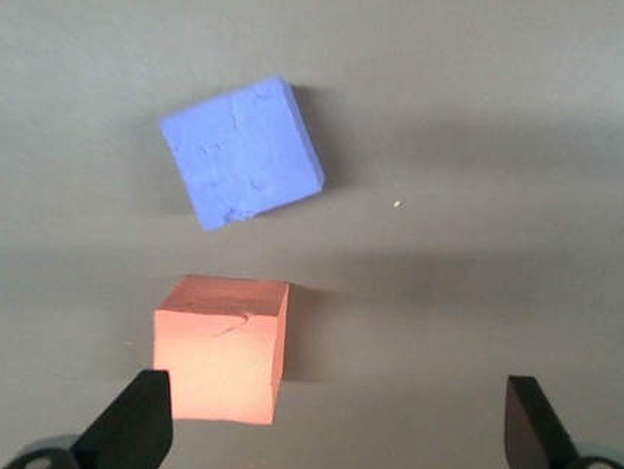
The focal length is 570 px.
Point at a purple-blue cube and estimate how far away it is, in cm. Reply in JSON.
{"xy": [242, 148], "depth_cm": 27.1}
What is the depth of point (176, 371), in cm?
28.5
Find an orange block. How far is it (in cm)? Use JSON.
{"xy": [218, 346], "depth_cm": 28.5}
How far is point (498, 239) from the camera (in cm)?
34.5
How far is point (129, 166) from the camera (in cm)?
32.6
